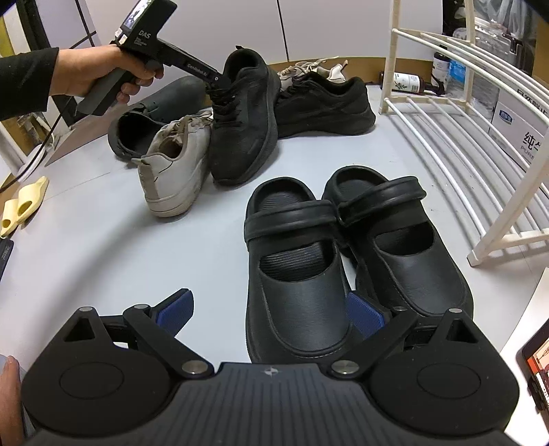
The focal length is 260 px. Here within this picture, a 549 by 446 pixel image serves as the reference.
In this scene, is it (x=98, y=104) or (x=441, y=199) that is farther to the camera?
(x=441, y=199)

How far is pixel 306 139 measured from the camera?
0.48m

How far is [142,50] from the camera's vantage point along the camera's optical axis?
0.684ft

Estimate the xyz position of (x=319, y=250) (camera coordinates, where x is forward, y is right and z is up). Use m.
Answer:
(0.229, 0.041, -0.016)

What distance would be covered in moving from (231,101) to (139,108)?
339 mm

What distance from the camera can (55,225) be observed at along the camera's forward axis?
0.48 metres

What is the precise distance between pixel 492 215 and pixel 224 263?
1.381 feet

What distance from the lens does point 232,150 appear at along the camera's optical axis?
0.39 m

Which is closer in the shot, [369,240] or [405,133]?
[369,240]

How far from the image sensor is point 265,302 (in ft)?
0.68

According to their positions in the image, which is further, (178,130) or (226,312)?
(178,130)

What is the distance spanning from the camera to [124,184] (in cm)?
50.2

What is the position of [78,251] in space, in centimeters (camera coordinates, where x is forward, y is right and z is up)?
(39.8, -38.9, -3.6)

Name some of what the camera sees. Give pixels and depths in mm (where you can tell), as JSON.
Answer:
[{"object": "white wire shoe rack", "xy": [507, 224]}, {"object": "dark grey shoe", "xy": [154, 116]}, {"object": "pale floor", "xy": [120, 247], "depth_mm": 380}, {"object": "white sneaker", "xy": [178, 164], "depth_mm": 359}]

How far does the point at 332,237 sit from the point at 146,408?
0.686 ft

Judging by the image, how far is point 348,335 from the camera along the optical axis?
0.18 metres

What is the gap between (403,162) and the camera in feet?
1.31

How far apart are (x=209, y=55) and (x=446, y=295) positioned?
70.8cm
